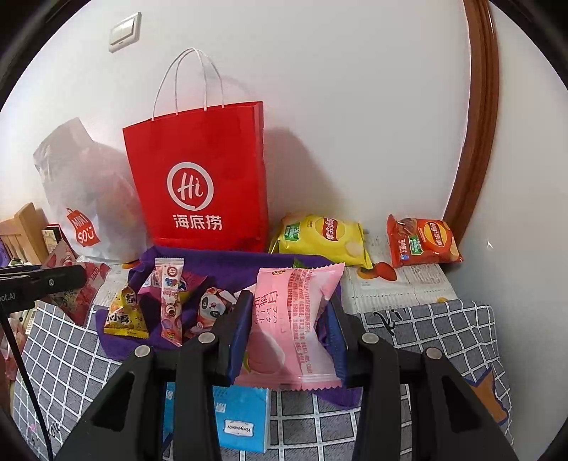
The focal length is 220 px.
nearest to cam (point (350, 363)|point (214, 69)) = Point (350, 363)
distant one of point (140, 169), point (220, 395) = Point (140, 169)
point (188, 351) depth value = 66 millimetres
